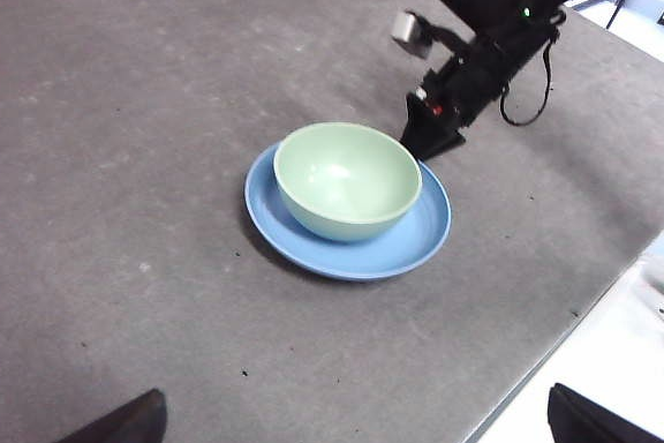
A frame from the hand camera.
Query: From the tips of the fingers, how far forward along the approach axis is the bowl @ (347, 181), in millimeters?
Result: Still 437 millimeters.
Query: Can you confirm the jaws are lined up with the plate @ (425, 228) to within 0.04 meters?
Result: no
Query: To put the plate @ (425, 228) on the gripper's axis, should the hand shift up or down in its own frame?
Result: You'd move down.
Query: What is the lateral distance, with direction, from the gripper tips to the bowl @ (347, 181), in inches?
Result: 0.5 inches to the left or so.
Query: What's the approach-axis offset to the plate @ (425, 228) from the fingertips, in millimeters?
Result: Around 406 millimeters forward.
